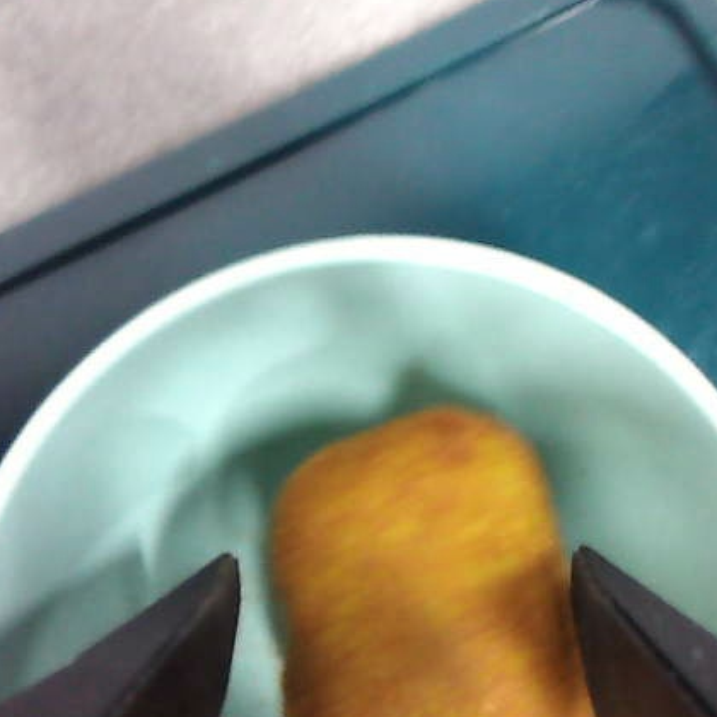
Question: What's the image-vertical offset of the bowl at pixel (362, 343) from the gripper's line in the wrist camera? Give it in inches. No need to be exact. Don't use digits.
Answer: one inch up

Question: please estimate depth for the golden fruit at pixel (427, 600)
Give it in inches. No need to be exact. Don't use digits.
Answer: five inches

